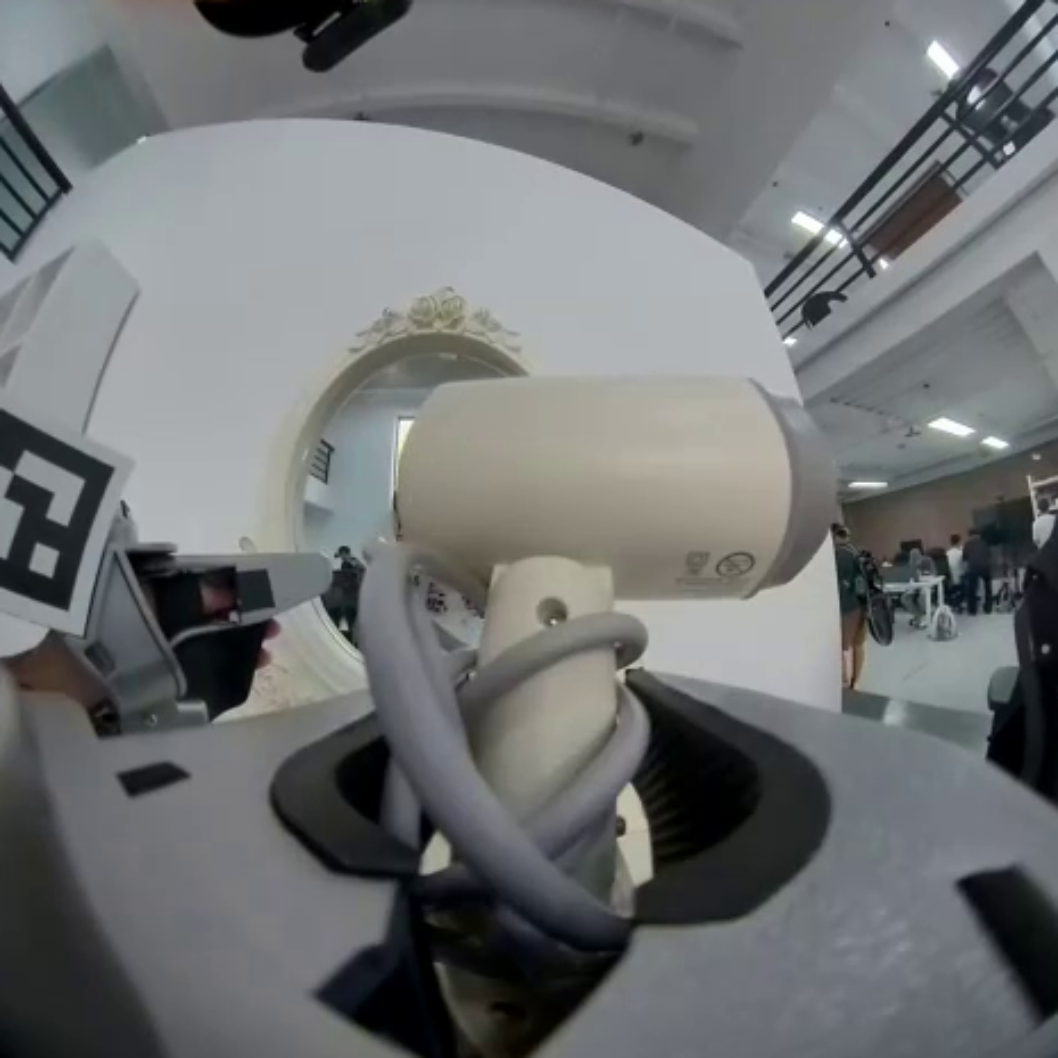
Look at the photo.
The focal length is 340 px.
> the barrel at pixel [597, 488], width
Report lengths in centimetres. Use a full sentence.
The barrel at pixel [597, 488] is approximately 6.6 centimetres in width.
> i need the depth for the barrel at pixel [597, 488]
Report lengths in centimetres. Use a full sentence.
The z-distance from the camera to the barrel at pixel [597, 488] is 9.2 centimetres.
